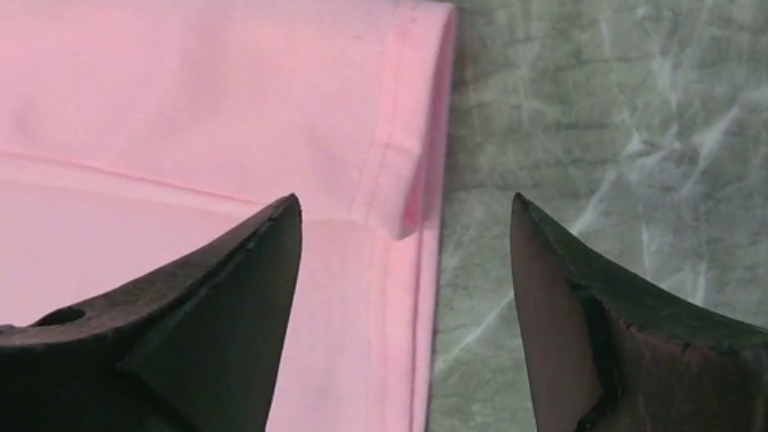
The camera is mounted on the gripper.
does the fabric at pixel [124, 112] fall within 7 cm of gripper tips
Answer yes or no.
Answer: no
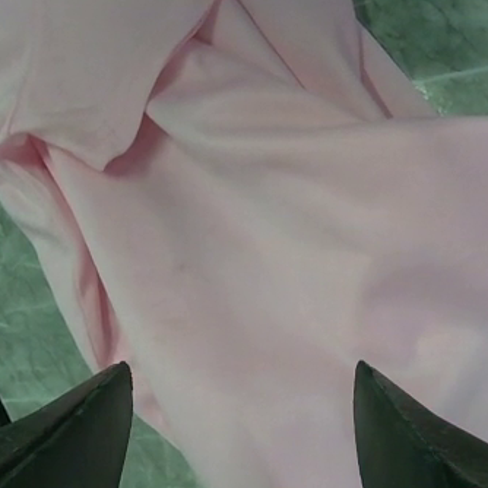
does the cloth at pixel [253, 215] fall within 7 cm of gripper tips
Answer yes or no.
Answer: no
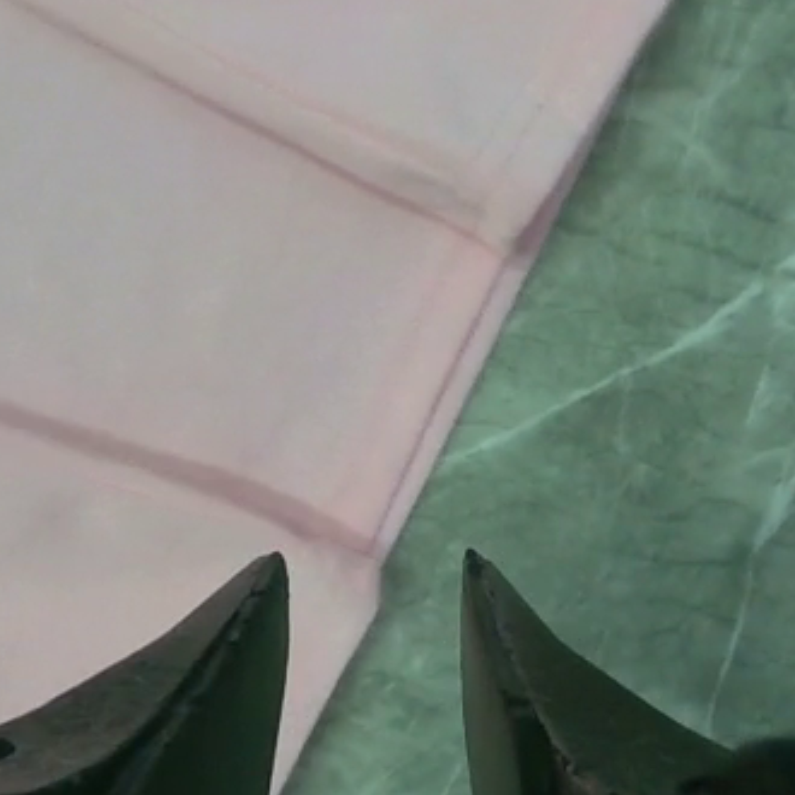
does the fabric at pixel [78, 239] fall within 10 cm of gripper tips
Answer yes or no.
Answer: no
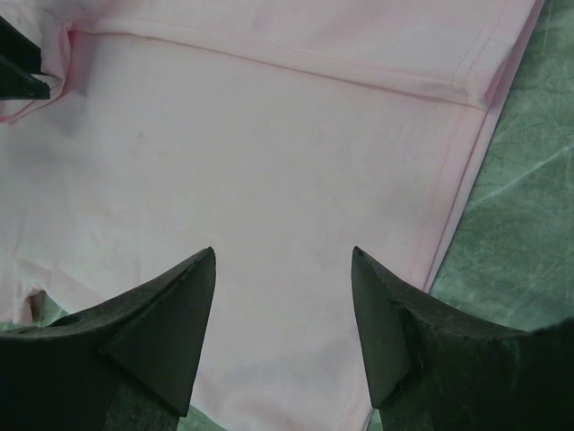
does the fabric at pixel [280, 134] fall within 24 cm of gripper tips
Answer yes or no.
Answer: yes
